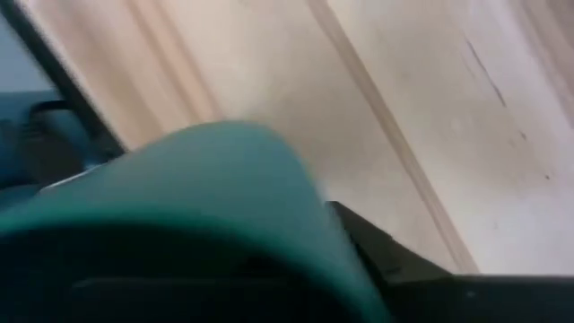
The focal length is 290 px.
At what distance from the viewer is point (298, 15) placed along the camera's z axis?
0.11 metres

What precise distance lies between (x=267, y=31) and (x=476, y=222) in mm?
119

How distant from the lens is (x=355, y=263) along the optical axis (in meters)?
0.07

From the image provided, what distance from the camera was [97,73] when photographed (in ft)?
0.51

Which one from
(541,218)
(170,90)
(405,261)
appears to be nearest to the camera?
(405,261)

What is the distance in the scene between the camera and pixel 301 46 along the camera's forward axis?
11.8cm

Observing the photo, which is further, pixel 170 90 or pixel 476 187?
pixel 170 90

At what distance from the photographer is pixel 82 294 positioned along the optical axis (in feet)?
0.11

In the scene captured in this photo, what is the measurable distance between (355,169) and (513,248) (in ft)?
0.24

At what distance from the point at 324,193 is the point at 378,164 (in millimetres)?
29

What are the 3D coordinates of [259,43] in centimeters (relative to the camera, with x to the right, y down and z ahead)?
(-1.2, -5.1, 12.3)

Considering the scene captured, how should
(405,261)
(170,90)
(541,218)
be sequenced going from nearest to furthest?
(405,261), (541,218), (170,90)

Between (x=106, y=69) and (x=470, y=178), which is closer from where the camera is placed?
(x=470, y=178)

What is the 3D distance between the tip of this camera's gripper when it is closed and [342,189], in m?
0.03

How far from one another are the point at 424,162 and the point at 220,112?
0.311ft

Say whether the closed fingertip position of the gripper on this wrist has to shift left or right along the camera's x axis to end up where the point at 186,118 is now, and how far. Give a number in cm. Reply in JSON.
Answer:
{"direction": "left", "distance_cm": 6.3}

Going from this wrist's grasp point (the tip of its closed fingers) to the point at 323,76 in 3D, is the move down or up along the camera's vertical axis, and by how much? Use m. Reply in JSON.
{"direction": "up", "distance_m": 0.054}

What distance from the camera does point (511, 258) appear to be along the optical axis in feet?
0.40

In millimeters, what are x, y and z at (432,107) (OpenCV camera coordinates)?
(55, -22, 111)

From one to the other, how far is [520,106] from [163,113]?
0.16m

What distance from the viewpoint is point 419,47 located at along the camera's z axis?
10.5 cm

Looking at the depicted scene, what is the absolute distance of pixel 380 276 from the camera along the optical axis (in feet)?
0.18

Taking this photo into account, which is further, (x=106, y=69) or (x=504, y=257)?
(x=106, y=69)

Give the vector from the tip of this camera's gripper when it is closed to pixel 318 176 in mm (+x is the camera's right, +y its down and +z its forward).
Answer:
(4, -13, 28)

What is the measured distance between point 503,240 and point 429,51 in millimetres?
84

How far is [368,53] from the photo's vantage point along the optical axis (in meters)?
0.11

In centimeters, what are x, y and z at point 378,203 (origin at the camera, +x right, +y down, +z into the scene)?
(4.1, 1.8, 13.3)
